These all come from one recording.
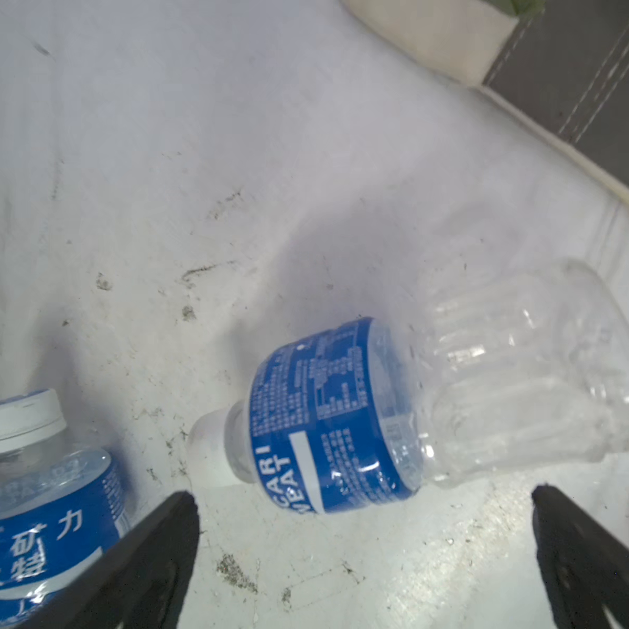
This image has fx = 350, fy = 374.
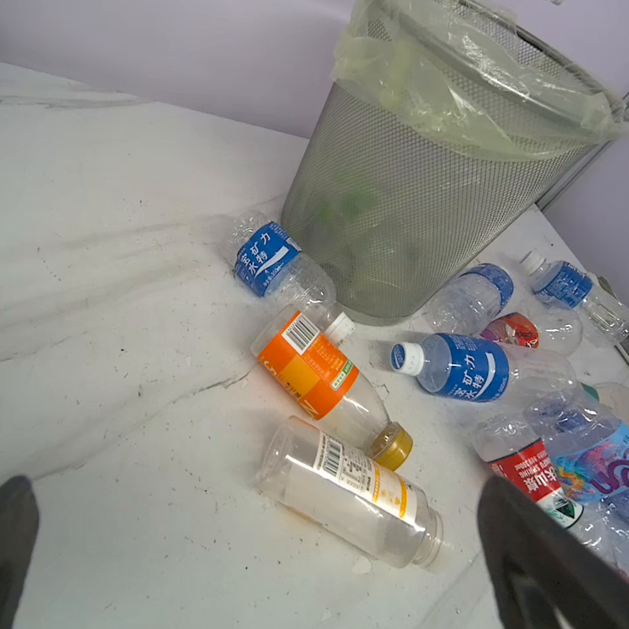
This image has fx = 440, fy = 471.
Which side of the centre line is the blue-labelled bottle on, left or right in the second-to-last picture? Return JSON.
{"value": "left"}
